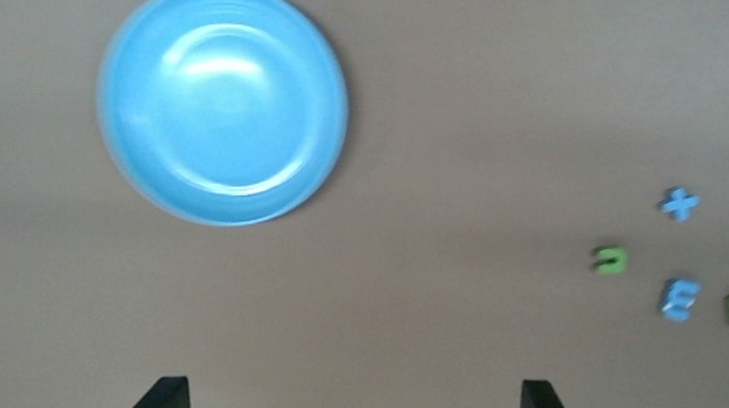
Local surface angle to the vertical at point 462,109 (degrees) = 90
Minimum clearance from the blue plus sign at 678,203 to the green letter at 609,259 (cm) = 5.0
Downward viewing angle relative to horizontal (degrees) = 77
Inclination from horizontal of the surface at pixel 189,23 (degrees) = 19
